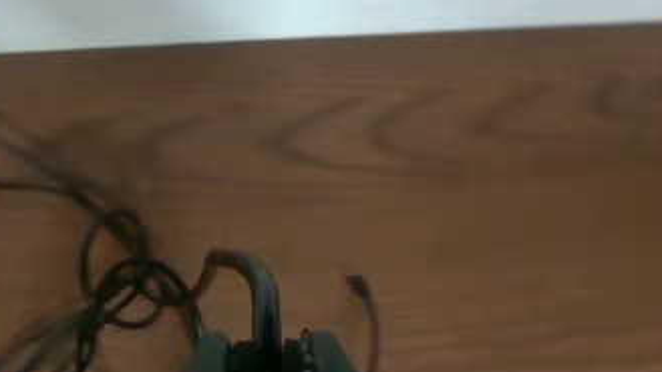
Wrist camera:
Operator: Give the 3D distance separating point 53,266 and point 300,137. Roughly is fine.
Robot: 229 mm
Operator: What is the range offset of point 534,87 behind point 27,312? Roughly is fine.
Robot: 195 mm
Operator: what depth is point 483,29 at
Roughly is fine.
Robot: 669 mm
